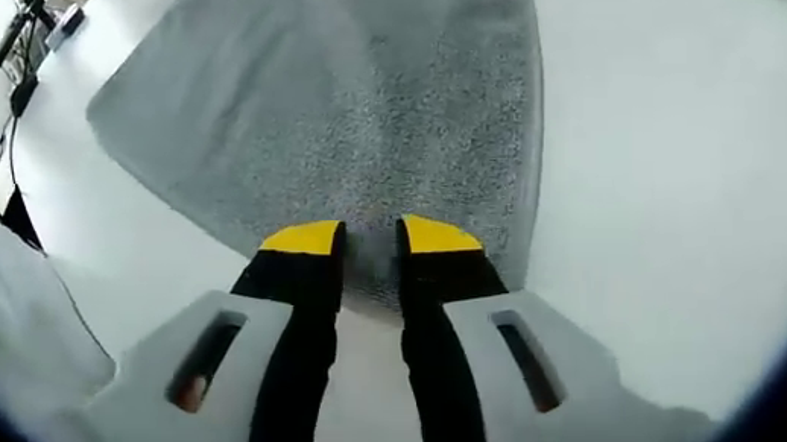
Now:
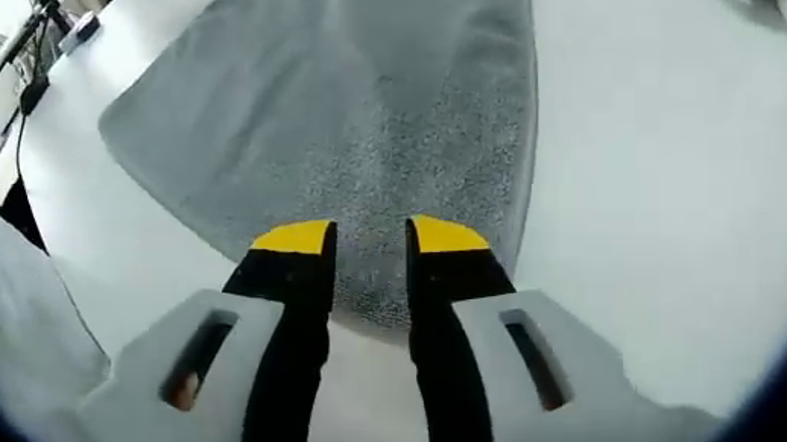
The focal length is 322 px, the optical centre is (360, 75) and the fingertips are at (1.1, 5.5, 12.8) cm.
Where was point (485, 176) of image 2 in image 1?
[493, 137]
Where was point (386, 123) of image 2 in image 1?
[381, 86]
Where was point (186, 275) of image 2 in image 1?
[183, 265]
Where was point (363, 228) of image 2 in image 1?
[365, 201]
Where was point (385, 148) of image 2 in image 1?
[382, 111]
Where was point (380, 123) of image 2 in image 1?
[375, 86]
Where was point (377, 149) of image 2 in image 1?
[374, 113]
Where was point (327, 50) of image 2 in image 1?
[313, 18]
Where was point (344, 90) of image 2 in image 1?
[333, 54]
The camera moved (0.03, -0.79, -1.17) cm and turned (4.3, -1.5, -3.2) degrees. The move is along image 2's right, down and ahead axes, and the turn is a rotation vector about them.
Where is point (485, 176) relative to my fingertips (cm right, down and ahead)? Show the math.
Same point in image 1: (493, 137)
Lens distortion: too large to triangulate
Depth ≈ 14.2 cm
Right of the camera ≈ 6.1 cm
Down from the camera ≈ 4.9 cm
Offset = (right, down, depth) - fingertips = (6.1, 4.9, 14.2) - (1.1, 5.5, 12.8) = (5.0, -0.6, 1.4) cm
Between the fingers? maybe
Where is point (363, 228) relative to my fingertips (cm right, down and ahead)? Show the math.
Same point in image 1: (365, 201)
Lens distortion: small
Without the rotation = (365, 201) rotated by (-4.3, 1.5, 3.2) degrees = (366, 230)
Disparity in x = 366 - 363 = 3 px, too small to triangulate
Depth ≈ 14.0 cm
Right of the camera ≈ 0.2 cm
Down from the camera ≈ 7.2 cm
Offset = (right, down, depth) - fingertips = (0.2, 7.2, 14.0) - (1.1, 5.5, 12.8) = (-0.9, 1.7, 1.2) cm
Between the fingers? maybe
